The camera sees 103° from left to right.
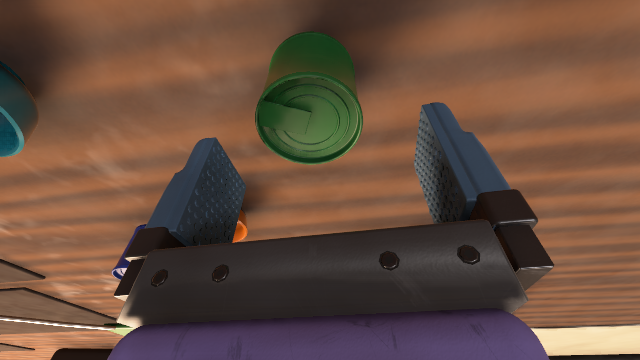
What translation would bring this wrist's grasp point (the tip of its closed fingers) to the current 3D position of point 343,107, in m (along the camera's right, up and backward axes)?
(0.011, 0.019, 0.011)

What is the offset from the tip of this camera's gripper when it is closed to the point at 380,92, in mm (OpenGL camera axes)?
(38, 41, -33)

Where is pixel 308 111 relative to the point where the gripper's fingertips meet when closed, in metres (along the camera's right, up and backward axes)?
(-0.006, 0.017, 0.012)

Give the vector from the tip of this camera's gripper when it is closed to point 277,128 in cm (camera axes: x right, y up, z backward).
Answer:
(-2.1, 1.1, 0.5)

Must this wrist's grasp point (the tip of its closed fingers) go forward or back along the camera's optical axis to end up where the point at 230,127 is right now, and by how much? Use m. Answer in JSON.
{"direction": "forward", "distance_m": 0.054}

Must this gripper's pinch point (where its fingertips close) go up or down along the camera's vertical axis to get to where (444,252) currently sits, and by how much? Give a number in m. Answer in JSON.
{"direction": "down", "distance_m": 0.032}

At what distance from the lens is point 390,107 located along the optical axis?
171 mm

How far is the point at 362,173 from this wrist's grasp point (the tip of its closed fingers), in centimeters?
9.6

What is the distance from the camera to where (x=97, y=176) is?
8.83 inches

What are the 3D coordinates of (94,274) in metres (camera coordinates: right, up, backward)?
(-0.344, -0.144, -0.390)

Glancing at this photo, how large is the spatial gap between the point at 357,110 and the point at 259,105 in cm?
4.5

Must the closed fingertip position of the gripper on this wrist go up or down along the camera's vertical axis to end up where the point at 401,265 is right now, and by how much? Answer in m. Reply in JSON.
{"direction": "down", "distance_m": 0.035}

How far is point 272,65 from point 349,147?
0.06 meters

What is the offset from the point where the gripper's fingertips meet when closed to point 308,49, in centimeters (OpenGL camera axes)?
(-0.6, 4.8, 0.8)

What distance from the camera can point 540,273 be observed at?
0.06 meters

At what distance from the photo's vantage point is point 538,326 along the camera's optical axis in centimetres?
61.4

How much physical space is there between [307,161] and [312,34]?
0.220 ft

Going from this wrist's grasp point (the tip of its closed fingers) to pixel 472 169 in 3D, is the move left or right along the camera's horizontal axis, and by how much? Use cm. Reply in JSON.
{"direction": "right", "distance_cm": 4.8}

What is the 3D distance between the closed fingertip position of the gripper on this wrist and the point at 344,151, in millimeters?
14

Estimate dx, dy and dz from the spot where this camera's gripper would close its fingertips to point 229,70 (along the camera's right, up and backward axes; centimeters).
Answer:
(-5.4, 5.1, -2.3)
